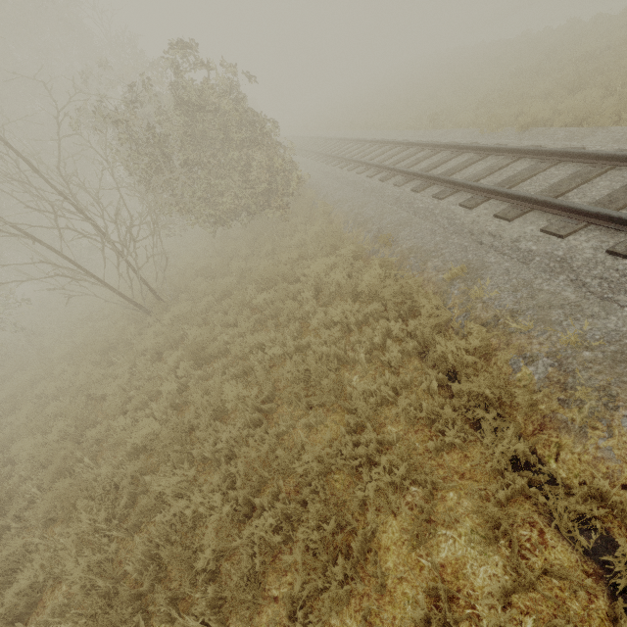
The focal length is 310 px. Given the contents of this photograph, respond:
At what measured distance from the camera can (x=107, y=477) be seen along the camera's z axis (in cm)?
529

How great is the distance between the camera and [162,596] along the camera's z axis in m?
3.40

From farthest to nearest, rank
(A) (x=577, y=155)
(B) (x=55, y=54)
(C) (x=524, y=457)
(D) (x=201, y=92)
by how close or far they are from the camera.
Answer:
1. (B) (x=55, y=54)
2. (D) (x=201, y=92)
3. (A) (x=577, y=155)
4. (C) (x=524, y=457)

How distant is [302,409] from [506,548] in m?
2.75

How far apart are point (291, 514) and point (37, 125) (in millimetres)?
23768

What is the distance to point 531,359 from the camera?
3.64m

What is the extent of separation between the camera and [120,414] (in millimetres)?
6539

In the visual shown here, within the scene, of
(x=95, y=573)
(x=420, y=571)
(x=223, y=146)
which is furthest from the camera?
(x=223, y=146)

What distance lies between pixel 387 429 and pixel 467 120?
12.3m

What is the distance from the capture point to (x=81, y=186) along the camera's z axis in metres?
7.38

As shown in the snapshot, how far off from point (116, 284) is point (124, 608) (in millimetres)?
13746

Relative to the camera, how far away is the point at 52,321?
14625 millimetres

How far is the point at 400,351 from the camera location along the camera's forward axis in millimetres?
4801

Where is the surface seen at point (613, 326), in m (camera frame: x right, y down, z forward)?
(3.24, 0.14, 3.38)

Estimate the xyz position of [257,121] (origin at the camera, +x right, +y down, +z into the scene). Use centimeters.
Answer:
(-199, -677, 1108)

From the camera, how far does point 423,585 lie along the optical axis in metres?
2.42

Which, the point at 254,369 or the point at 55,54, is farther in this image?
the point at 55,54

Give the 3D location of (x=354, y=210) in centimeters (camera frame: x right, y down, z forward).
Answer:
(120, -304, 923)

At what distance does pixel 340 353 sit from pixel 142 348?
18.9 ft

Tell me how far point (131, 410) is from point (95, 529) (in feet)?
7.63

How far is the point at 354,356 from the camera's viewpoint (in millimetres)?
5199

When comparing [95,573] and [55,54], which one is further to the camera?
[55,54]

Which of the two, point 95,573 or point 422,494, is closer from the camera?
point 422,494
